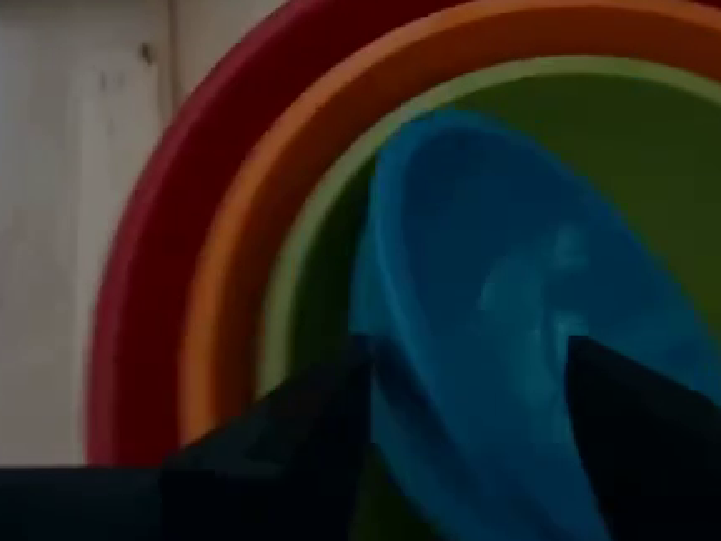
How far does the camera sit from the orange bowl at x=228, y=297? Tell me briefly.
Maybe 0.142 metres.
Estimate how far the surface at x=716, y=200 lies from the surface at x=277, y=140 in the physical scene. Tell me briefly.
About 0.137 metres.
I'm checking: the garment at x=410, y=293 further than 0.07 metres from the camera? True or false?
I can't tell, because I don't see any garment.
